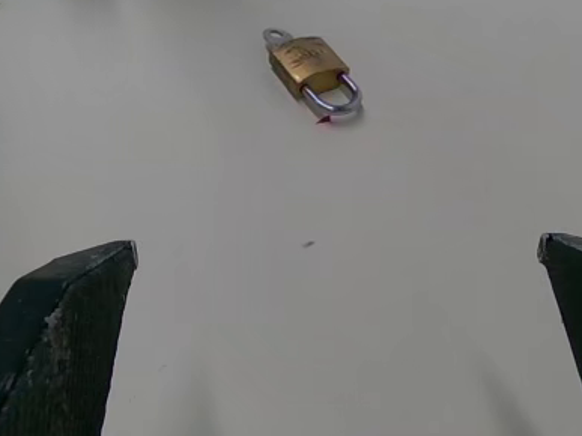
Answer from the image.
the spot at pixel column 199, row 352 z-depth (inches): 6.5
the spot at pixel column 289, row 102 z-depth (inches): 9.0
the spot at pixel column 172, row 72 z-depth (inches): 9.2
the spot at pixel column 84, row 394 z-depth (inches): 3.1
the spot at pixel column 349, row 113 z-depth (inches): 8.8
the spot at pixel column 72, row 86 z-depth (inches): 8.9
